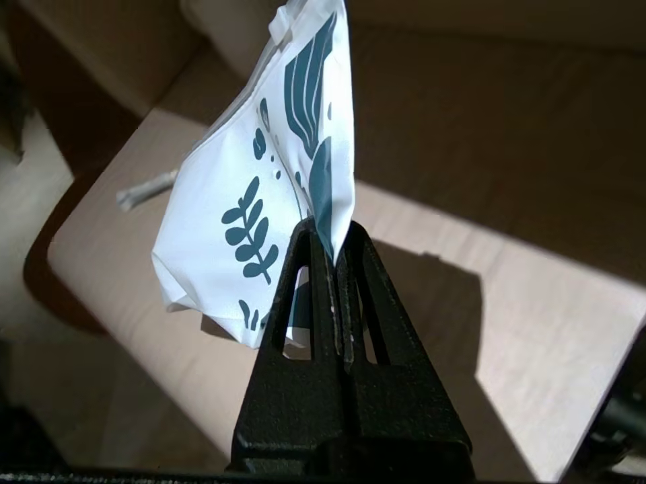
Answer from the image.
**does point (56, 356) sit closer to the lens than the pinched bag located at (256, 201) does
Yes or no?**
No.

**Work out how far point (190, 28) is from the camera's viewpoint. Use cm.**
About 45 cm.

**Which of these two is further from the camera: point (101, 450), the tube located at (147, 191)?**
Point (101, 450).

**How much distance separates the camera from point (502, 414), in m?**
About 0.23 m.

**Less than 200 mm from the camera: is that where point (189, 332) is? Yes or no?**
No.

